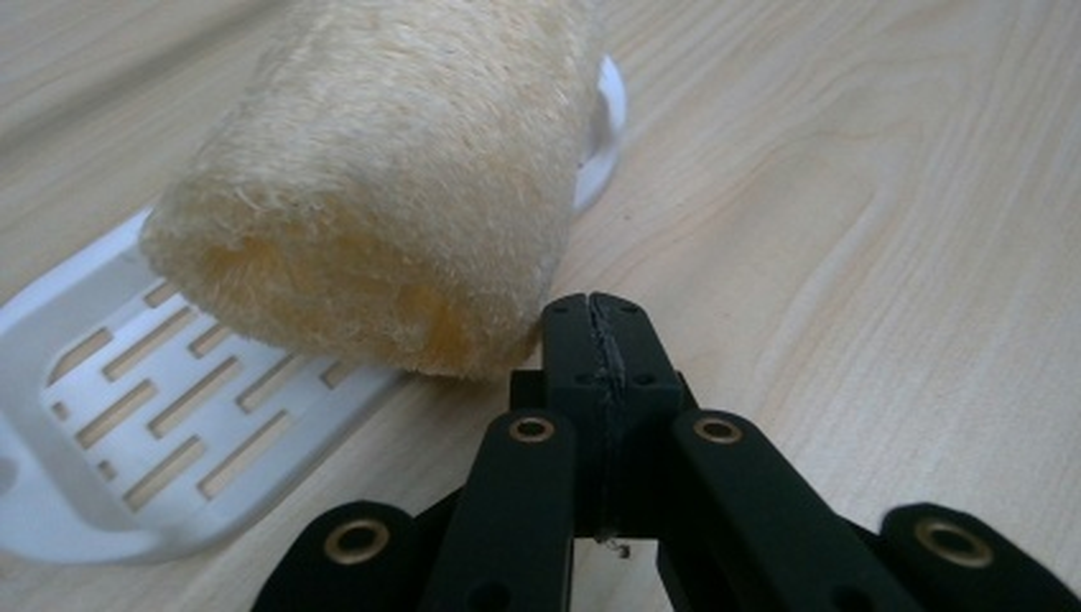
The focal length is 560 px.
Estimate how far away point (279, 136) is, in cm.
7.7
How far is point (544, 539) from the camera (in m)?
0.053
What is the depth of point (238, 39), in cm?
16.8
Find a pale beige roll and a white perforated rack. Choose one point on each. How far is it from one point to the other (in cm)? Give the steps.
Pale beige roll: at (358, 223), depth ≈ 7.8 cm
White perforated rack: at (169, 419), depth ≈ 11.8 cm
Difference in the image plane ≈ 6.5 cm
Depth difference = 11.8 − 7.8 = 4.0 cm
Straight-line distance = √(difference in the image plane² + depth difference²) = √(6.5² + 4.0²) = 7.6 cm
